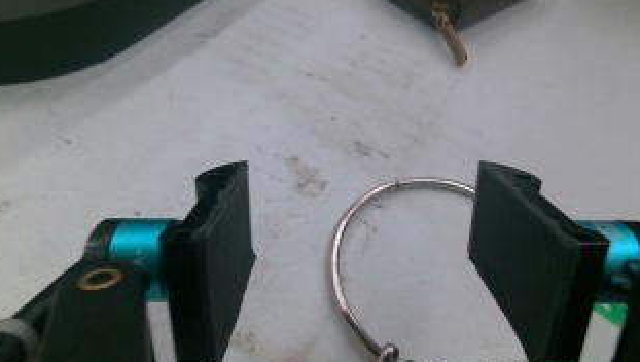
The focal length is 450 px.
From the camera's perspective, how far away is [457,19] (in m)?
0.25

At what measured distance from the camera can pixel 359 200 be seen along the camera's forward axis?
179 millimetres

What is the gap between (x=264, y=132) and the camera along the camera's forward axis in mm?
194

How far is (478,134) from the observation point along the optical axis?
8.43 inches

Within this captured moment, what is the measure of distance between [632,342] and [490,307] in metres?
0.09

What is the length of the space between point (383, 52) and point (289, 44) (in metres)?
0.05

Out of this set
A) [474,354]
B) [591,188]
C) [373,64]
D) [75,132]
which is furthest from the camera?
[373,64]

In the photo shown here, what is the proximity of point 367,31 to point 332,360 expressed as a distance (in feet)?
0.60

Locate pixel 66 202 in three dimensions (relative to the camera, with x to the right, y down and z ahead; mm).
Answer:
(-91, 8, 159)

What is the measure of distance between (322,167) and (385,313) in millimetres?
66

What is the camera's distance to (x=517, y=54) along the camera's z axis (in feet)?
0.86

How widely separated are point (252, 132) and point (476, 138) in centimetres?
10.6

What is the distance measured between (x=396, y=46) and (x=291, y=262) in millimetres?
148

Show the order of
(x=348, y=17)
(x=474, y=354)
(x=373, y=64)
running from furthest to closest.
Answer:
(x=348, y=17), (x=373, y=64), (x=474, y=354)

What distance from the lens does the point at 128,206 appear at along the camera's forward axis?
0.16 m

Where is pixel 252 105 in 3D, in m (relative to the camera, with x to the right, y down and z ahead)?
(-0.031, -0.034, 0.203)

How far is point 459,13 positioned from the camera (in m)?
0.25

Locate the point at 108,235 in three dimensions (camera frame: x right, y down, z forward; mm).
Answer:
(-38, 10, 80)

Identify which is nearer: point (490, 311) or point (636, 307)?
point (636, 307)

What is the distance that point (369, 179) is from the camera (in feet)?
0.61

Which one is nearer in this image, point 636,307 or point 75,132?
point 636,307

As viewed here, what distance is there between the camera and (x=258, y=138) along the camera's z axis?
0.629ft

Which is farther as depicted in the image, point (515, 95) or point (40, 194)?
point (515, 95)
